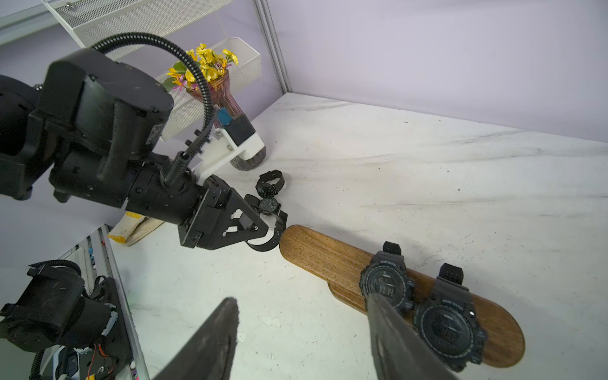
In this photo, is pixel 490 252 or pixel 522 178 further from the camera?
pixel 522 178

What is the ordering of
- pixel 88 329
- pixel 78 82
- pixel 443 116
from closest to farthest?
pixel 78 82 → pixel 88 329 → pixel 443 116

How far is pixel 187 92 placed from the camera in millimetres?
476

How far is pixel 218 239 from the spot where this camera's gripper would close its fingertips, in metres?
0.173

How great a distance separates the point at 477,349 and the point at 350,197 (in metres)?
0.273

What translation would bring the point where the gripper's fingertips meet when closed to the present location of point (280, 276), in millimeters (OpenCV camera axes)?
(-34, 92, 262)

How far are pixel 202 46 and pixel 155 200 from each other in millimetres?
361

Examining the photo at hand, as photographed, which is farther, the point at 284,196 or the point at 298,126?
the point at 298,126

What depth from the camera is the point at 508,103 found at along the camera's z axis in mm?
419

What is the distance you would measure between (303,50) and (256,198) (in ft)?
1.656

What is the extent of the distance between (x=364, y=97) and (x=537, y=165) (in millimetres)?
410

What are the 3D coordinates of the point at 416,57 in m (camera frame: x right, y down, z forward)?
(0.264, -0.271, 0.483)

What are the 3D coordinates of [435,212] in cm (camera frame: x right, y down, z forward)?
(22.5, 4.1, 35.4)

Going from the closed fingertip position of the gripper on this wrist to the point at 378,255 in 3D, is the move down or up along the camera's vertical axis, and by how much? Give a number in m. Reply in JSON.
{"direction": "down", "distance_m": 0.023}

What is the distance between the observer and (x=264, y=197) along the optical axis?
47.8 cm

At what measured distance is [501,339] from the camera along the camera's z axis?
0.178 metres

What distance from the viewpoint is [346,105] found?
645 millimetres

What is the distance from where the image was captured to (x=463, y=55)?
424 millimetres

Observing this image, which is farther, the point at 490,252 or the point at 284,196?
the point at 284,196

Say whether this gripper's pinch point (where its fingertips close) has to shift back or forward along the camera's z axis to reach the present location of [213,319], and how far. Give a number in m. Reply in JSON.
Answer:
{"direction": "back", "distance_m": 0.018}

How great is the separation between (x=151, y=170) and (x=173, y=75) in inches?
11.74

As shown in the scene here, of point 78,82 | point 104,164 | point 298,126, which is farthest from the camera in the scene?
point 298,126

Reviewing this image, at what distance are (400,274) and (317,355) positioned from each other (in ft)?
0.513

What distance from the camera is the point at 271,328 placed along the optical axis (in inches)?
12.23

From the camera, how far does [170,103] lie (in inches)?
7.11

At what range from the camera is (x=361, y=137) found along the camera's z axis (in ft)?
1.739

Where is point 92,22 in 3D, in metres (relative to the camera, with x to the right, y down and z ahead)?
(-0.349, -0.255, 0.356)
